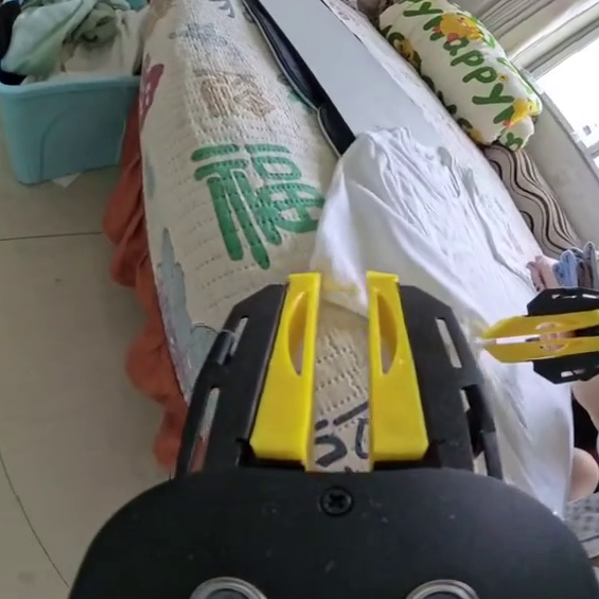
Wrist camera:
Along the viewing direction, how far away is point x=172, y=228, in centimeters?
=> approximately 23.0 centimeters
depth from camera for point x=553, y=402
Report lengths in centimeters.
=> approximately 38.3 centimeters
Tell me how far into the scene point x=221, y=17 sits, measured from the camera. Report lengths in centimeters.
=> approximately 31.3 centimeters
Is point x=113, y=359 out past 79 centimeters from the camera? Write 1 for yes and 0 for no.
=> 0
